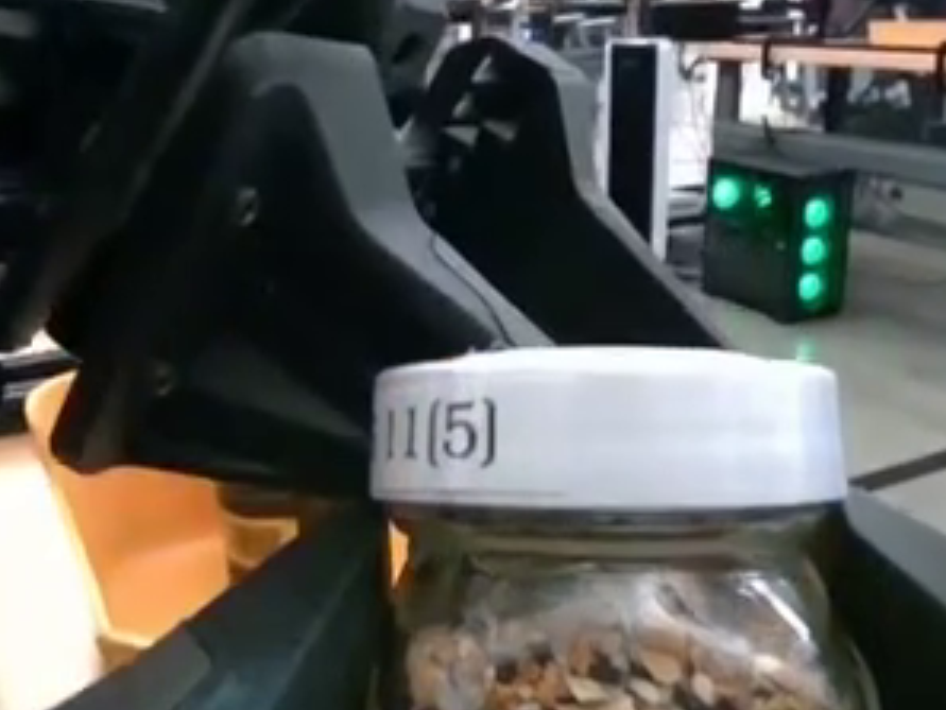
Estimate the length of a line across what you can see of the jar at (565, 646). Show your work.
True size: about 3.8 cm
Endpoints: (393, 646), (848, 646)
Size in the image = 848 - 393 = 455 px
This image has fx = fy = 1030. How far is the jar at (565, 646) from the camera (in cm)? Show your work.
Depth = focal length * true size / size in the image = 1030 * 3.8 / 455 = 8.6 cm
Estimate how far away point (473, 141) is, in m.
0.204
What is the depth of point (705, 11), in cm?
391.0
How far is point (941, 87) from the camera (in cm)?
349.7
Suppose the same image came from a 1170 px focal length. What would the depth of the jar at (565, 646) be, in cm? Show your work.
Depth = focal length * true size / size in the image = 1170 * 3.8 / 455 = 9.8 cm
